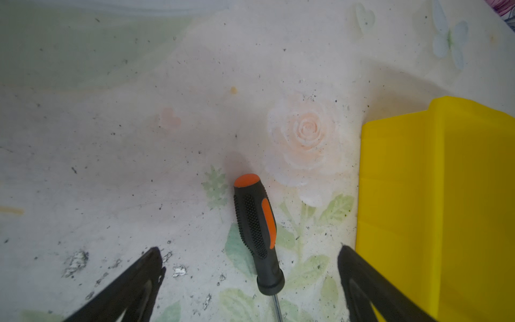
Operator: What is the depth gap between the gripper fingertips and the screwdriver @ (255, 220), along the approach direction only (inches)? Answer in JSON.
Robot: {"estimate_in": 1.7}
